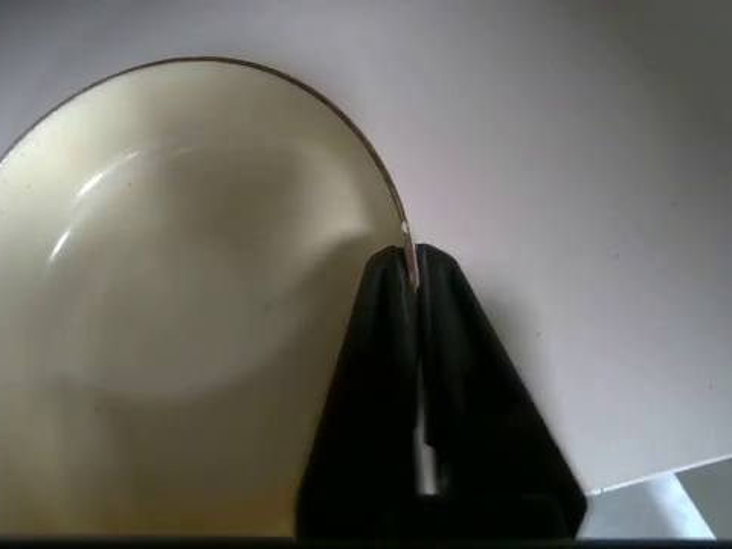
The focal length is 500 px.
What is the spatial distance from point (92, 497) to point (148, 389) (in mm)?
34

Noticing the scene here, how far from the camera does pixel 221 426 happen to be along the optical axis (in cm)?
15.6

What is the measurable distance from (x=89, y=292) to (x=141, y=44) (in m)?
0.12

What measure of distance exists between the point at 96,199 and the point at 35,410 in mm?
70

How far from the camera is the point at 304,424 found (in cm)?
15.3

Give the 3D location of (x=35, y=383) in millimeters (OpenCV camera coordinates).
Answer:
(-103, 34, 157)

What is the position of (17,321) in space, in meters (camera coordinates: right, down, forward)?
(-0.110, 0.015, 0.159)

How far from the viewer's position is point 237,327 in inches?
6.39

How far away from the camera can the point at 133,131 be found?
0.17 meters

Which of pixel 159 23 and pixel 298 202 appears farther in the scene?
pixel 159 23

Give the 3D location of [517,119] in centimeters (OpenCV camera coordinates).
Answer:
(5.1, -5.2, 16.7)

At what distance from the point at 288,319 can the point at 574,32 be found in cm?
13.8

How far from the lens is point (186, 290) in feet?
0.54

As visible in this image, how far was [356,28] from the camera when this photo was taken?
0.622 ft

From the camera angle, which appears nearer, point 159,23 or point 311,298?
point 311,298

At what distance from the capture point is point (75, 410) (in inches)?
6.21

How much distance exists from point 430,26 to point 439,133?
1.78 inches

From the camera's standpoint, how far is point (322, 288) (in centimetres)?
15.9

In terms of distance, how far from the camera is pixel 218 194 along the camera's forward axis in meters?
0.17

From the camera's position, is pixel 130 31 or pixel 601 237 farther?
pixel 130 31

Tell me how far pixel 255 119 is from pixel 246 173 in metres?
0.02
